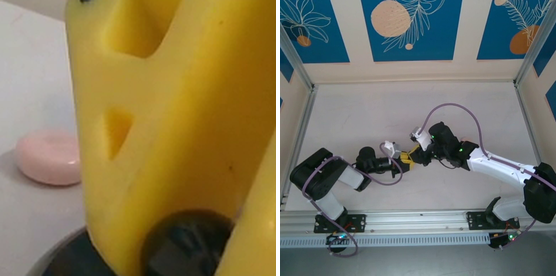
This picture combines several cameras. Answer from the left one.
Q: Estimate the true distance between the black earbud @ [185, 263] and pixel [21, 245]. A rough figure will do. Don't use digits.
A: twenty-six centimetres
Q: how about the black earbud @ [185, 263], is it farther than 3 centimetres from the camera
Reply YES or NO.
A: YES
Q: For this image, determine the depth of pixel [21, 245]. A rough figure will do. Don't use digits.
A: thirty-one centimetres
